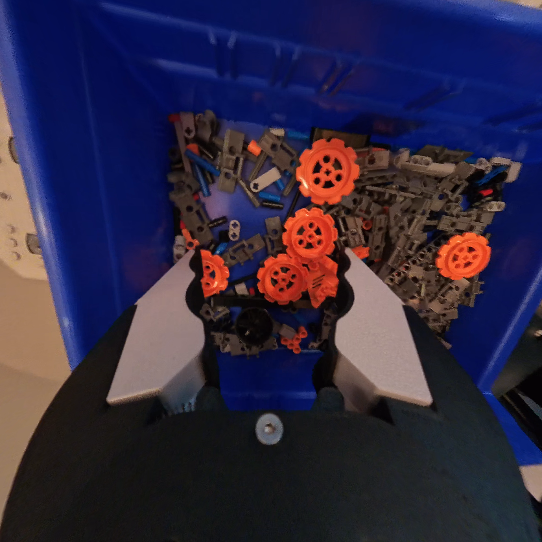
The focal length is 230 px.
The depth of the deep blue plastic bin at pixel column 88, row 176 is 8 cm.
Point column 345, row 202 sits 16 cm from the camera.
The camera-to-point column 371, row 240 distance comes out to 18 cm.
